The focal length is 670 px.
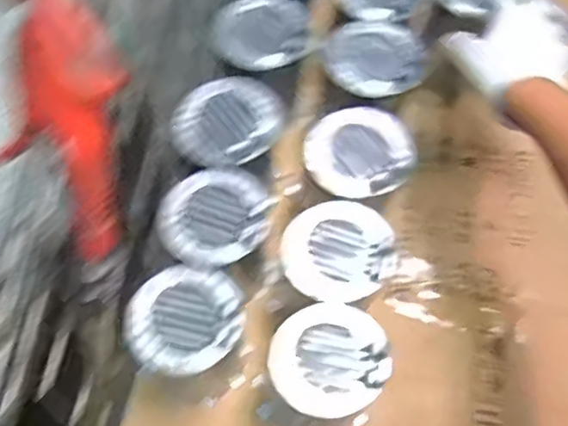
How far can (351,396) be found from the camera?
495 mm

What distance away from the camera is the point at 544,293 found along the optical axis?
2.165 feet

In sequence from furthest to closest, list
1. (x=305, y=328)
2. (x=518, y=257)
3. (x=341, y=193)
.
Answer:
(x=518, y=257) > (x=341, y=193) > (x=305, y=328)

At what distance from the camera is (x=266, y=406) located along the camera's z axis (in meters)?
0.596

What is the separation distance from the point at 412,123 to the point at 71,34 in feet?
1.700

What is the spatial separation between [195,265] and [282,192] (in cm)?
18.8

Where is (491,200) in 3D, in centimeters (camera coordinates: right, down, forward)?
(21.3, -1.1, 70.5)

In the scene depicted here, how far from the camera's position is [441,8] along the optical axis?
70.0cm

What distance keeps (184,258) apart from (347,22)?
1.004ft

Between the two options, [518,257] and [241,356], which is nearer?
[241,356]

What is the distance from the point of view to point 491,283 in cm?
66.9

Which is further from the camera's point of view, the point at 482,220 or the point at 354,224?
the point at 482,220

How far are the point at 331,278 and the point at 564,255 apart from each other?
0.272 metres

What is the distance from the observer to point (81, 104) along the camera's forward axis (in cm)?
28.8

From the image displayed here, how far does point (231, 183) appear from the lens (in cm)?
57.5

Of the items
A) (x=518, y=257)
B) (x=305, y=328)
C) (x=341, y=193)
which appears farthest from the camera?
(x=518, y=257)

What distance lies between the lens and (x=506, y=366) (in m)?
0.624

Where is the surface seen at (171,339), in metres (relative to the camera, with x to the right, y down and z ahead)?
(-0.088, 0.099, 0.510)

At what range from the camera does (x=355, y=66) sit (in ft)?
2.101

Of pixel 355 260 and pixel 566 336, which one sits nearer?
pixel 355 260

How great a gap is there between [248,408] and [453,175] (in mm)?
327

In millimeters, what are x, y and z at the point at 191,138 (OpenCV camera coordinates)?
(-83, -65, 597)

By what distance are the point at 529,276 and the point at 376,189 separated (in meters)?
0.201
